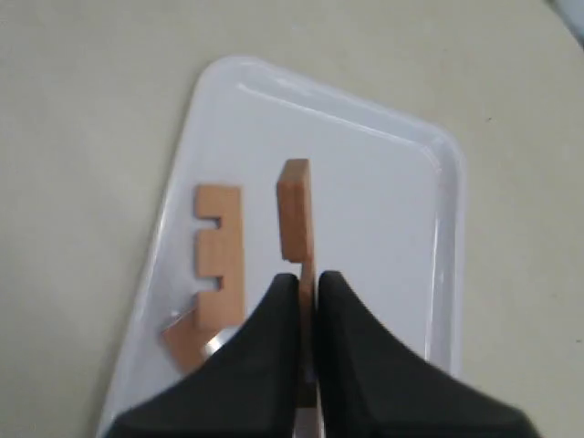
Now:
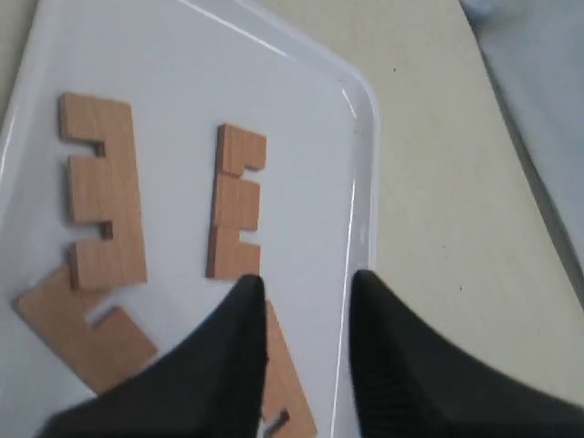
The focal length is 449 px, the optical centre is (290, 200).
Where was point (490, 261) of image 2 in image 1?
out of view
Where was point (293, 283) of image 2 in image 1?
hidden
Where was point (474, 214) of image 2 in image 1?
out of view
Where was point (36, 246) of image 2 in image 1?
[174, 295]
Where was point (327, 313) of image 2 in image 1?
hidden
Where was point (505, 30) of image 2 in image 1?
out of view
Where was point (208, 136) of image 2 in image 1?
hidden
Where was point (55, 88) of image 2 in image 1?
[188, 182]
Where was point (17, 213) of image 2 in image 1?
[163, 271]
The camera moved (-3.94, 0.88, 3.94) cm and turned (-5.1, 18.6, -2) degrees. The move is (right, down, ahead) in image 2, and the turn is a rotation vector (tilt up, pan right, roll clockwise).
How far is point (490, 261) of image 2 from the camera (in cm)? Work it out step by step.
In image 1: out of view, so can't triangulate
Depth ≈ 39.8 cm
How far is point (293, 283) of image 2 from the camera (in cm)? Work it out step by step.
In image 1: hidden, so can't triangulate
Depth ≈ 23.5 cm
